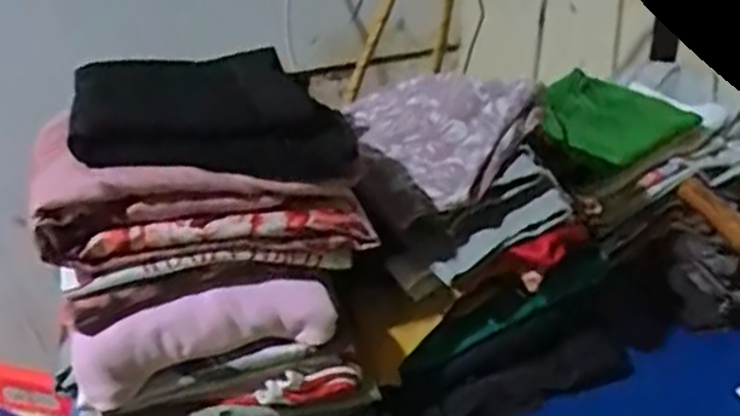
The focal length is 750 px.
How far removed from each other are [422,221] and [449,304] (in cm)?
7.5

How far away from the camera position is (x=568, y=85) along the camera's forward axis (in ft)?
3.086

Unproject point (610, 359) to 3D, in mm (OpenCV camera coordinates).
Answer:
(228, 144, 714)

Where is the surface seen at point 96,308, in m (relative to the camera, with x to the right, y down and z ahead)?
(-0.195, 0.072, 0.534)

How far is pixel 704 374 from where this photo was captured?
72.9 cm

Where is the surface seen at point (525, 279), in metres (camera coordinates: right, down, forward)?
(0.139, 0.065, 0.674)

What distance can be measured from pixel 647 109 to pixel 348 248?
0.534m

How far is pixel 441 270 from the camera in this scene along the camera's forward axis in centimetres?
63.5

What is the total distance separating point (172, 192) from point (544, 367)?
15.15 inches

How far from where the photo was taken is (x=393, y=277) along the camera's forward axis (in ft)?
2.202

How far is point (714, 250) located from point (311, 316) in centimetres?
54.9

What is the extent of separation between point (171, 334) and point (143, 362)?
0.028 meters

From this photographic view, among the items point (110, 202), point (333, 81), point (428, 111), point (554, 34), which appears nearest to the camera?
point (110, 202)

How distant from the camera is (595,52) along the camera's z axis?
1271mm

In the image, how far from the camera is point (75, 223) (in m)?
0.503

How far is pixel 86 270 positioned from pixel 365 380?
0.236 m

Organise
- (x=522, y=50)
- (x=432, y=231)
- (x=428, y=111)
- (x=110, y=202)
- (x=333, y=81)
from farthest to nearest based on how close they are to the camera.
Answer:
(x=333, y=81), (x=522, y=50), (x=428, y=111), (x=432, y=231), (x=110, y=202)

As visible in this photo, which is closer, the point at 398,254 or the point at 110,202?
the point at 110,202

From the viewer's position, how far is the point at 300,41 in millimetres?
1421

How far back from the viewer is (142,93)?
0.577 m

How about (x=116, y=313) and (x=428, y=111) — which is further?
(x=428, y=111)

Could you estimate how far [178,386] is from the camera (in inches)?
22.20

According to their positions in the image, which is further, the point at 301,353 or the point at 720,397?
the point at 720,397
